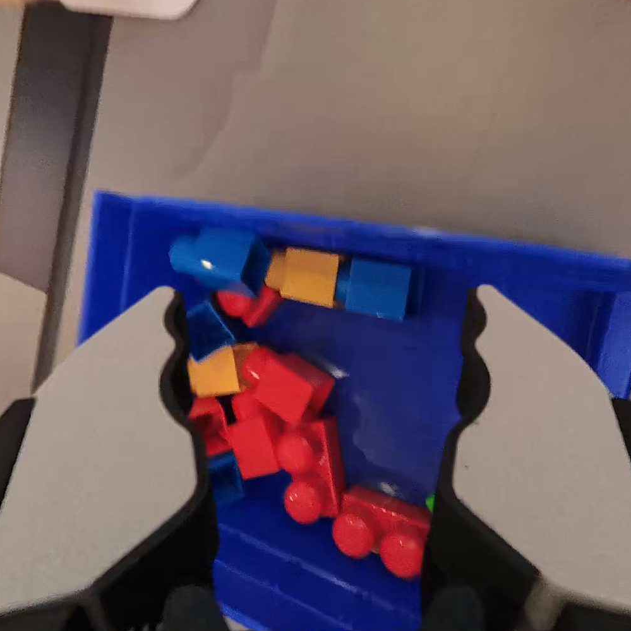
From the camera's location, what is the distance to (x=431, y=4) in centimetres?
30.9

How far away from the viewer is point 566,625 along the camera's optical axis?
0.190 ft

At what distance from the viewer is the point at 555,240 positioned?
281 mm

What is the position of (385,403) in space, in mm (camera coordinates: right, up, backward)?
(47, -58, -329)

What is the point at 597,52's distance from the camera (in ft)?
0.881

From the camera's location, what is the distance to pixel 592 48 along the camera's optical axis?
0.270m

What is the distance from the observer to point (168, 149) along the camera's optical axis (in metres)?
0.410

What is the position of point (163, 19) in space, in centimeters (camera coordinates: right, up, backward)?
(-11.6, 22.8, -40.4)

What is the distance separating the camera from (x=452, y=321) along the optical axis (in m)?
0.307

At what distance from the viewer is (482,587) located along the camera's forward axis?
2.68 inches

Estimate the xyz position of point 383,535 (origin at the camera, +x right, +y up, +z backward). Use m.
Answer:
(0.042, -0.135, -0.307)

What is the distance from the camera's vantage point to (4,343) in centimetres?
51.9
